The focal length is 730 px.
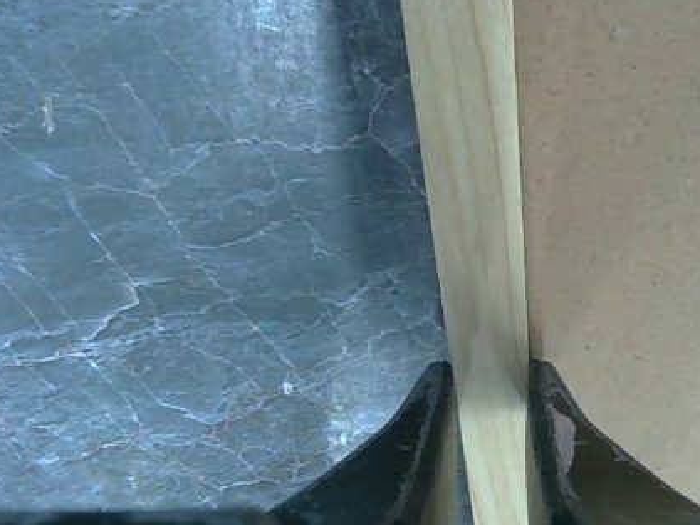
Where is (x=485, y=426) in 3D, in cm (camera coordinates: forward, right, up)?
(14.7, 2.8, -3.4)

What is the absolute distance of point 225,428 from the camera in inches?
6.94

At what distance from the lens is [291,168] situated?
133mm

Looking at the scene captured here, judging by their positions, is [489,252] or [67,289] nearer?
[489,252]

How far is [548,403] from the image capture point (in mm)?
111

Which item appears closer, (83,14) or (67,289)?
(83,14)

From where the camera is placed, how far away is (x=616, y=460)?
3.40 inches

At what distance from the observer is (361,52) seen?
0.391ft

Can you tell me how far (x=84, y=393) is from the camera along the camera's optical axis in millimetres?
171

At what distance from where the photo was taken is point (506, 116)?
11.0 cm

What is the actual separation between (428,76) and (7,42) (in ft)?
0.212

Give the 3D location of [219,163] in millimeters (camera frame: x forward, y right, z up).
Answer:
(134, -22, 17)

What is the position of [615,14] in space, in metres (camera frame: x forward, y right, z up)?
(0.110, 0.042, 0.040)

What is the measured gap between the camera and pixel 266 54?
0.121 m

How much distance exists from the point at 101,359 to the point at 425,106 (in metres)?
0.093

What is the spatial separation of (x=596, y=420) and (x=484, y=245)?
0.225 feet

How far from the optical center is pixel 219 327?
0.517 feet

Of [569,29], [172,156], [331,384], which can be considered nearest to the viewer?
[569,29]

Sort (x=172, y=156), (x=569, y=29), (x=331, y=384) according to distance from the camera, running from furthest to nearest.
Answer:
(x=331, y=384)
(x=172, y=156)
(x=569, y=29)

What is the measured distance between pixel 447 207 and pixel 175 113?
4.7 centimetres

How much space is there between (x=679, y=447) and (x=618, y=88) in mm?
97

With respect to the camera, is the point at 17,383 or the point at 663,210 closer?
the point at 663,210

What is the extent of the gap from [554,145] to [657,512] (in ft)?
0.240
